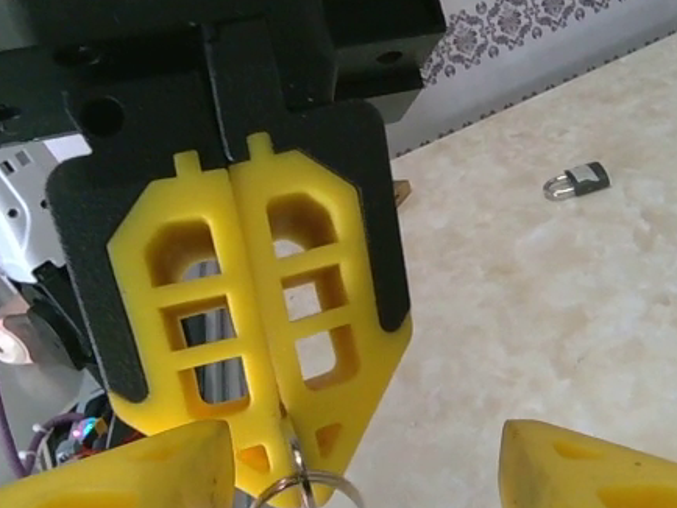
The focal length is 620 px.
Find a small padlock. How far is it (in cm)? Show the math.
Position in the image: (579, 181)
Edge pixels: (544, 193), (605, 172)
Apparent span = √((605 − 544)² + (193 − 172)²) = 65 px
Real span ≈ 5.1 cm
Distance from the camera = focal length × real span ÷ apparent span = 620 × 5.1 ÷ 65 = 48.6 cm
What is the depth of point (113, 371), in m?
0.094
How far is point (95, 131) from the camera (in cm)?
9.3
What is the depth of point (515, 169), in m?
0.579
